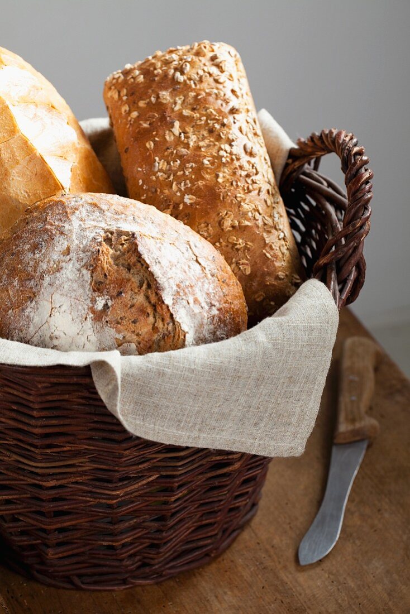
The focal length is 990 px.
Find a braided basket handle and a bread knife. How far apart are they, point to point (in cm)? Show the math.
Braided basket handle: at (330, 210), depth ≈ 76.3 cm
Bread knife: at (344, 446), depth ≈ 81.4 cm
Difference across the image ≈ 19.0 cm
Depth difference = 81.4 − 76.3 = 5.1 cm
Straight-line distance = √(difference across the image² + depth difference²) = √(19.0² + 5.1²) = 19.7 cm
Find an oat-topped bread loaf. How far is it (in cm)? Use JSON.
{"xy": [207, 161], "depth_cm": 72.9}
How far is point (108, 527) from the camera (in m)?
0.65
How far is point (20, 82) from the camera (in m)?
0.72
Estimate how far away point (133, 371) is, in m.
0.58
